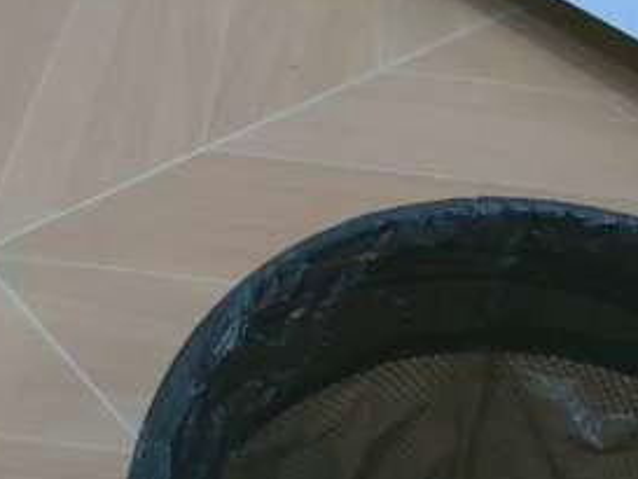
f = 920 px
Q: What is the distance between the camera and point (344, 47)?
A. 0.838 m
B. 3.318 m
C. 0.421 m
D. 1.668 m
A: A
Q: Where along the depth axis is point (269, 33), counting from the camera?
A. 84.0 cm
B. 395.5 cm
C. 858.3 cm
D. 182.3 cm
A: A
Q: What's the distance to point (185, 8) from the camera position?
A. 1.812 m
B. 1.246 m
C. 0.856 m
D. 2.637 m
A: C
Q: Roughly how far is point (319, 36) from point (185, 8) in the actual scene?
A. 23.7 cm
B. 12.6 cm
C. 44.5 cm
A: B
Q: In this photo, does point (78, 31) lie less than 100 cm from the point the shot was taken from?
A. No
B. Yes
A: B
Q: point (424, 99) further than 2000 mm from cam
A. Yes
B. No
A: B
